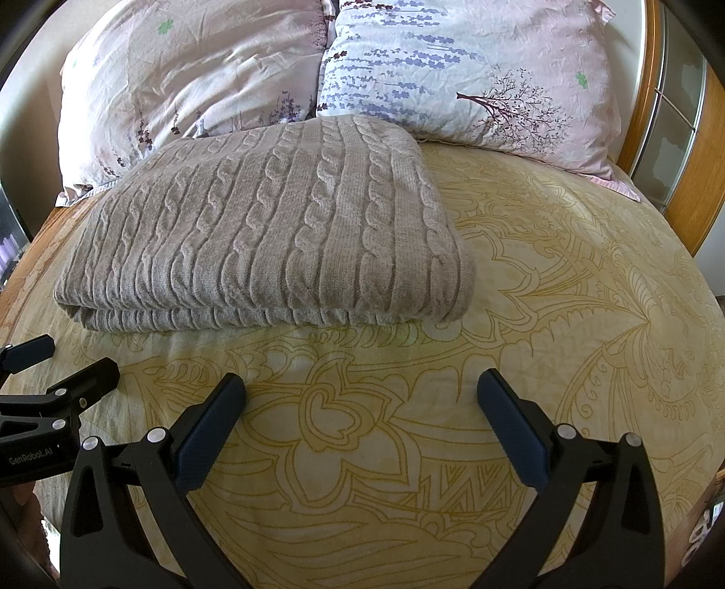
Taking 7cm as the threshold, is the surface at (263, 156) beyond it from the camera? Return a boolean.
true
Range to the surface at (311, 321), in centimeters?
12.9cm
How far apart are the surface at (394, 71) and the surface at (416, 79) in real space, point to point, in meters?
0.024m
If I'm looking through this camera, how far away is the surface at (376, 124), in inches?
7.7in
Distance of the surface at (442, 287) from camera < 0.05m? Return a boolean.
false
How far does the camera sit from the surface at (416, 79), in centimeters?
21.8cm
